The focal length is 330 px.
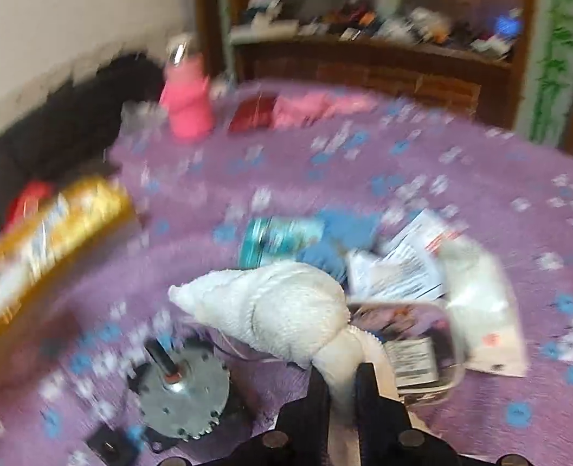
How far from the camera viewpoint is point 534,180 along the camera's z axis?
0.40 metres

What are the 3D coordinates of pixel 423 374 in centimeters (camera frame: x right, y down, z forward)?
(8.4, 8.7, 18.1)

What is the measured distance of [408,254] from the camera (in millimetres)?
280

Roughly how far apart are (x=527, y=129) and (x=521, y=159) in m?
0.81

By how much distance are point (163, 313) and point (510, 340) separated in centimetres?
27.6

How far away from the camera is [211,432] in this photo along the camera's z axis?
0.15 meters

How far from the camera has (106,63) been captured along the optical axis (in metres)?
1.33

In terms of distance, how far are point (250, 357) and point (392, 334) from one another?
0.10 meters

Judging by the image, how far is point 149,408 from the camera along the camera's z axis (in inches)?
6.18

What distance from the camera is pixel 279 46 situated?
1.31m

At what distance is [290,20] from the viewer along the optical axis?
134.8 centimetres

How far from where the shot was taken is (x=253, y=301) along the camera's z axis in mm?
134

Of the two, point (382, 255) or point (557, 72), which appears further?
point (557, 72)

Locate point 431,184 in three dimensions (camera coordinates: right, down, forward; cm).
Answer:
(17.8, -6.6, 38.9)

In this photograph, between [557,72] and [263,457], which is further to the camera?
[557,72]

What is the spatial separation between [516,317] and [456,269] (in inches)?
3.19

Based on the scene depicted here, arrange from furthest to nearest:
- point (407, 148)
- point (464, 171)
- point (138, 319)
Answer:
1. point (407, 148)
2. point (464, 171)
3. point (138, 319)

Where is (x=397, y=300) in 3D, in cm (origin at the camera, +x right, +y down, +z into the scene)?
(7.8, 4.7, 22.2)

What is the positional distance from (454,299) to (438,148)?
333 mm

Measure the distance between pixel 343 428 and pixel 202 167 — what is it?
43.4 cm

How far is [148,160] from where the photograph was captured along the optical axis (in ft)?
1.75

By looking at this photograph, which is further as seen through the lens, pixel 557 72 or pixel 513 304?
pixel 557 72

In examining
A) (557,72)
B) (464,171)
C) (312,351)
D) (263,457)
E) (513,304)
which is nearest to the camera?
(263,457)
